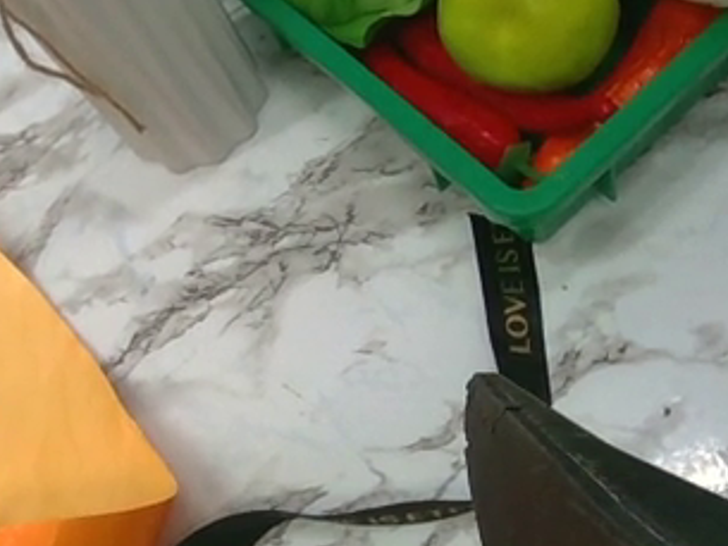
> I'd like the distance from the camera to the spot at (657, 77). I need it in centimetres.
38.0 cm.
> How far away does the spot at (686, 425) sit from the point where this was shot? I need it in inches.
15.1 in.
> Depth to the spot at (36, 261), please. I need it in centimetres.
49.7 cm.
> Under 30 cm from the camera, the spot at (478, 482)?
Yes.
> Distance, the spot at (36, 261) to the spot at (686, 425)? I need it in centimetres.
33.2 cm.
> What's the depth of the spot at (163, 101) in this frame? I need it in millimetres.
434 mm.
